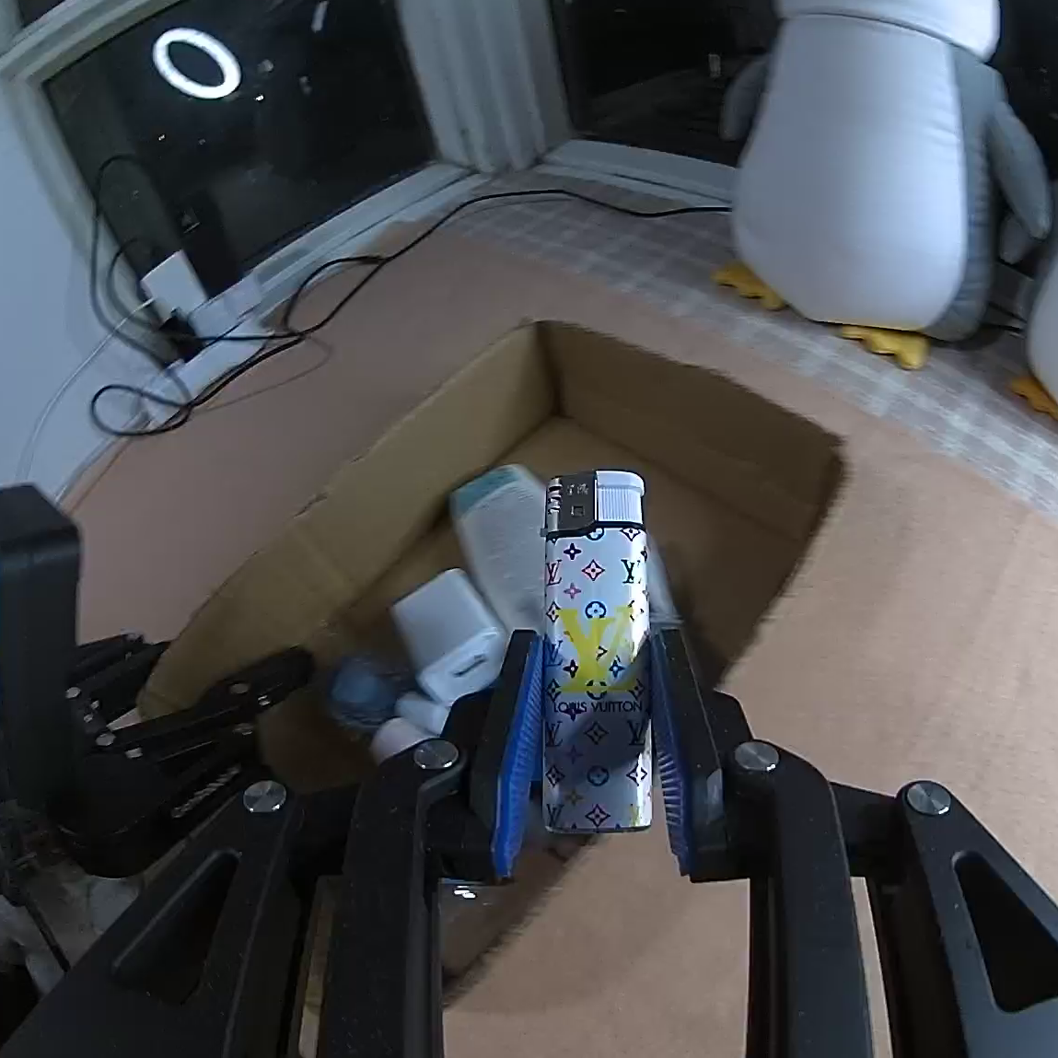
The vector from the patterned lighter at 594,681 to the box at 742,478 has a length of 6 in.
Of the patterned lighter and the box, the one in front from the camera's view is the patterned lighter.
